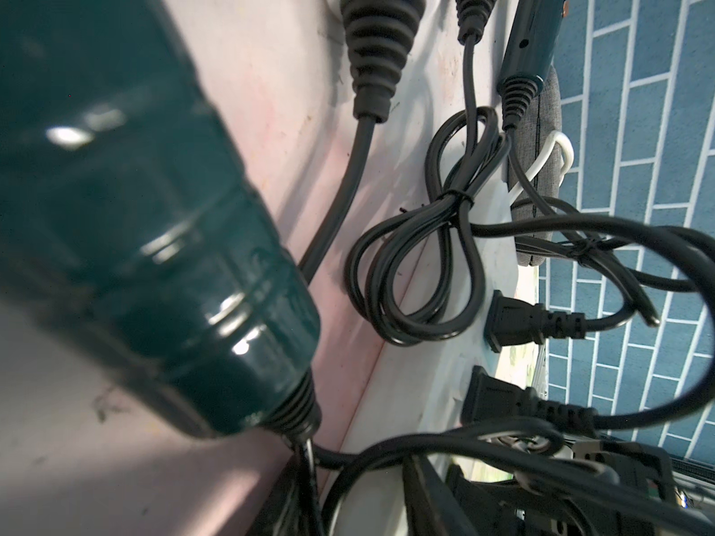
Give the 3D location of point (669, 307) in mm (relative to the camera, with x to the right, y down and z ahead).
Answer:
(527, 62, 504)

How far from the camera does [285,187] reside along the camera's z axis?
7.8cm

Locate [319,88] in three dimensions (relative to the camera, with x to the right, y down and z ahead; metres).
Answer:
(-0.011, -0.046, 0.085)

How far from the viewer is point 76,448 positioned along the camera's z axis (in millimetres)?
51

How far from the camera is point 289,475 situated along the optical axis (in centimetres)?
7.6

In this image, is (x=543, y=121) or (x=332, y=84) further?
(x=543, y=121)

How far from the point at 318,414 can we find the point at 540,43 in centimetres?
20.4

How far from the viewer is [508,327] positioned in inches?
5.96

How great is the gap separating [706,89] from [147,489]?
58.1 cm

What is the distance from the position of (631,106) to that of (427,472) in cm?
52.6

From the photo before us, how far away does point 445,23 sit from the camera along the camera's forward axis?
14.8 cm

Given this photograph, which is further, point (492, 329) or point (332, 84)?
point (492, 329)

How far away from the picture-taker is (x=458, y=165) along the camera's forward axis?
134mm

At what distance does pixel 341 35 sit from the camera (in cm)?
9.1

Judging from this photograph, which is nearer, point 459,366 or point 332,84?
point 332,84

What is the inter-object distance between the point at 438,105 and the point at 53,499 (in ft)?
0.57

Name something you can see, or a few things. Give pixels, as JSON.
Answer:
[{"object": "dark green blow dryer", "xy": [123, 209]}]

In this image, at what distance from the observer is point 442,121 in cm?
15.4
